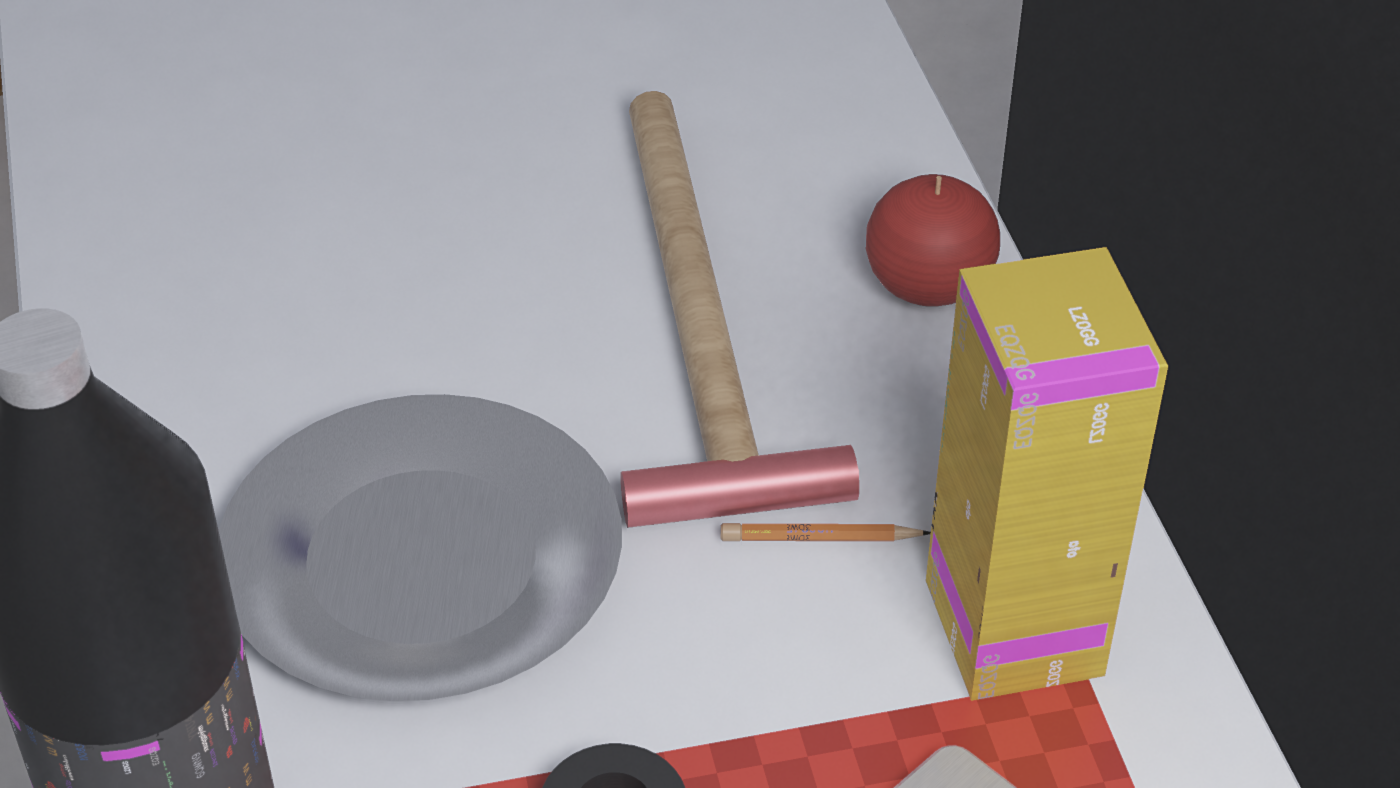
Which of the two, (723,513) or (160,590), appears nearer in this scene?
(160,590)

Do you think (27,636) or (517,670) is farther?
(517,670)

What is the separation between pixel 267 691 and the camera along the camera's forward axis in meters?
1.039

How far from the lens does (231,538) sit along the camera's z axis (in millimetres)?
1083

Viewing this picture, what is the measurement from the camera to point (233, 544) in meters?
1.080

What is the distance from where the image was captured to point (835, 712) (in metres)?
1.031

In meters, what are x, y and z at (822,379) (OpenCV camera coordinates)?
(0.062, -0.007, 1.177)

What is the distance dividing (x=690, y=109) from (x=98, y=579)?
0.631 metres

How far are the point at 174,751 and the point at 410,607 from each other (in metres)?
0.235

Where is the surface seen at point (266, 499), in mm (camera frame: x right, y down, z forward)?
(-204, 50, 1102)

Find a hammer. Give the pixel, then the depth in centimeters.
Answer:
[712, 369], 114.6 centimeters

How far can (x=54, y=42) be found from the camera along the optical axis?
137.2 centimetres

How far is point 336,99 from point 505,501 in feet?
1.089

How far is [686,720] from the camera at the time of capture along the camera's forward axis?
102.8 centimetres

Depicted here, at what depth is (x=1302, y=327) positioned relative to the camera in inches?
53.72

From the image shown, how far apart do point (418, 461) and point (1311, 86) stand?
1.783ft

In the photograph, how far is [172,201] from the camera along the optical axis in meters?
1.272

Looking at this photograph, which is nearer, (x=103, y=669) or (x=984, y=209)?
(x=103, y=669)

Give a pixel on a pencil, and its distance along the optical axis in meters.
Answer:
(817, 532), 1.095 meters
